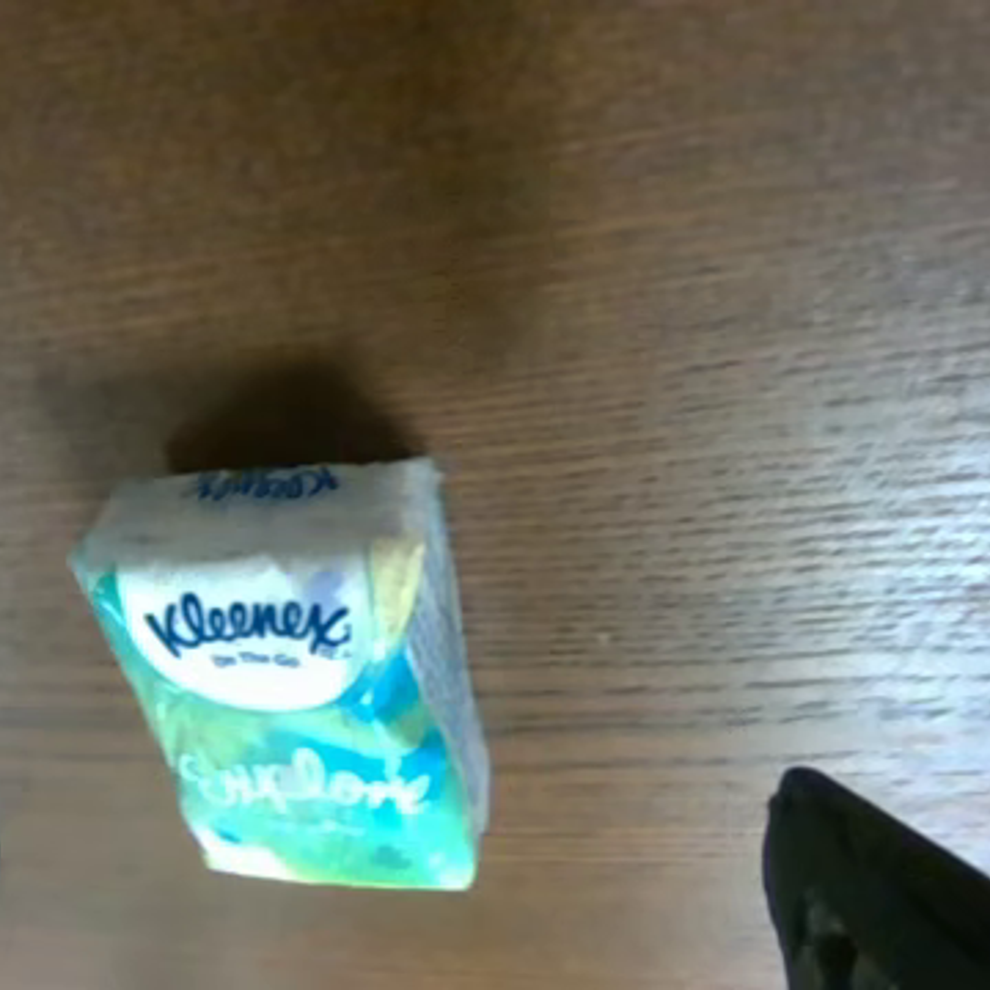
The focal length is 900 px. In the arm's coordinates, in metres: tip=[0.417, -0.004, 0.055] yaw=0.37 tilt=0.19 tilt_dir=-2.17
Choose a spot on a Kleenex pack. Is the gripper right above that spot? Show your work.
Kleenex pack: pixel (268, 576)
Where the gripper would land: (394, 673)
Error right in the image ≈ -0.017 m
Error up in the image ≈ 0.012 m
Image right, in the arm's axes = (cos(yaw), sin(yaw)) = (cos(0.37), sin(0.37)) = (0.932, 0.362)
Image up, in the arm's axes = (-sin(yaw), cos(yaw)) = (-0.362, 0.932)
Move = error right · image right + error up · image up = -0.017 · (0.932, 0.362) + 0.012 · (-0.362, 0.932) = (-0.020, 0.005) m
Target = tip + move = (0.417, -0.004) + (-0.020, 0.005) = (0.397, 0.001) m
Distance to move = √((-0.020)² + 0.005²) = 0.021 m
Lined up (within 0.02 m)? 0.021 ≥ 0.02, so no
